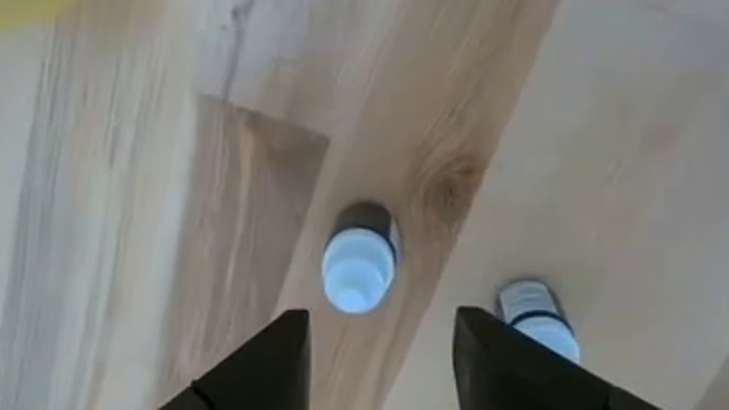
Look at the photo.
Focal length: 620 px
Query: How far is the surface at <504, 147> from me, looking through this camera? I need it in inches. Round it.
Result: 7
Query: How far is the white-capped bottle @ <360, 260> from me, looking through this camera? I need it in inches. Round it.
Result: 6
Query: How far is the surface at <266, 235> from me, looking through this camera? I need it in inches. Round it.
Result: 7
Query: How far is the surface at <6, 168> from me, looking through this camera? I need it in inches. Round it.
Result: 7
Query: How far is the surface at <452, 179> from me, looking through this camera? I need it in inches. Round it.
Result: 7
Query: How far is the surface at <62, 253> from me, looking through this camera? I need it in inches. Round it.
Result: 8
